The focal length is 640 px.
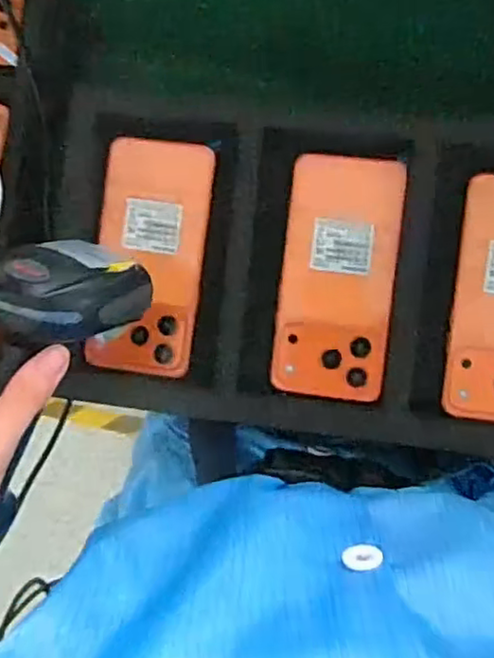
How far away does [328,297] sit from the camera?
0.44 meters

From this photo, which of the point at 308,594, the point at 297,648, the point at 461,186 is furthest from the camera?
the point at 461,186

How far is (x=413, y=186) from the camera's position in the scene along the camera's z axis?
0.42 meters

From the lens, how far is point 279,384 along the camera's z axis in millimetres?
447

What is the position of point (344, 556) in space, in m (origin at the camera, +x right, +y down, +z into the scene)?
(0.049, 0.115, 0.331)

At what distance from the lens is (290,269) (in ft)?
1.44

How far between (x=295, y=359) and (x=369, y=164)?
141 mm

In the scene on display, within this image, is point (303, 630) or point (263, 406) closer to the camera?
point (303, 630)

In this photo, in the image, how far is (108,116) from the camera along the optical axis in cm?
43.5

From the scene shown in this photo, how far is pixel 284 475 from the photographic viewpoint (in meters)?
0.42

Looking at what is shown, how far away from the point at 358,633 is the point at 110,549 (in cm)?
13.8

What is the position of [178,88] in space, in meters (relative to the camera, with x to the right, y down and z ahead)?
(-0.080, -0.279, 0.731)

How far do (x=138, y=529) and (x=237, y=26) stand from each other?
579 mm

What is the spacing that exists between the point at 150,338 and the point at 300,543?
0.18m

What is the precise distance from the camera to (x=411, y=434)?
43.5 cm

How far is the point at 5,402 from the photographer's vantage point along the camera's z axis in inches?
12.03

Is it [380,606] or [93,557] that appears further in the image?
[93,557]

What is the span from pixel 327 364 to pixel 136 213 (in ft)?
0.56

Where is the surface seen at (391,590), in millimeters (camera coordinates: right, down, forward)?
(66, 120, 302)

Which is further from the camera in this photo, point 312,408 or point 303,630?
point 312,408

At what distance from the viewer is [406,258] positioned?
17.04 inches

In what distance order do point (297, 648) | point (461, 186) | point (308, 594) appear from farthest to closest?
point (461, 186) → point (308, 594) → point (297, 648)

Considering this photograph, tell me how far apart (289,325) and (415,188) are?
4.89 inches
